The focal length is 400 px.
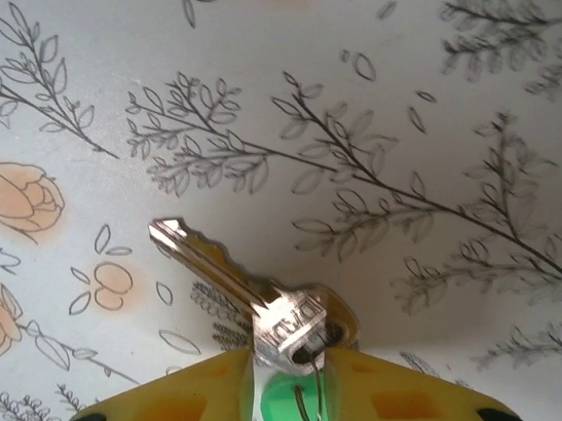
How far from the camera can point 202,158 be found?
0.261ft

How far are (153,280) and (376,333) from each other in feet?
0.179

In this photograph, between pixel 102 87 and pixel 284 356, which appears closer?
pixel 102 87

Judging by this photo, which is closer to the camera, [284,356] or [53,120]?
[53,120]

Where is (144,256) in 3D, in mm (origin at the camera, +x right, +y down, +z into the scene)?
(-30, 10, 89)

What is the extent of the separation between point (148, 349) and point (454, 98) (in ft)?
0.297

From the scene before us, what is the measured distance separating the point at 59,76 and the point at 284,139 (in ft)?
0.141

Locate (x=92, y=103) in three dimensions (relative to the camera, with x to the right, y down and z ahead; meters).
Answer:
(-0.035, -0.020, 0.076)

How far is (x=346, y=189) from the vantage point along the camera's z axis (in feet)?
0.268

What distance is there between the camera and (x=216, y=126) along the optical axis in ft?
0.253

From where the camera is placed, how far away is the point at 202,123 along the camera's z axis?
77 mm

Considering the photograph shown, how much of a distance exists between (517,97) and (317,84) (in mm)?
37

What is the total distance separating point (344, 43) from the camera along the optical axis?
70mm

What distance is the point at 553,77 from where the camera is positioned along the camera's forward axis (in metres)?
0.072

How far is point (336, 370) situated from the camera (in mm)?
77

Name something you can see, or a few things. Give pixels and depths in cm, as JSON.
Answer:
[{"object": "silver key", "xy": [223, 268], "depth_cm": 9.0}]

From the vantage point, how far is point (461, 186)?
8.1cm

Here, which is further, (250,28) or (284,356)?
(284,356)
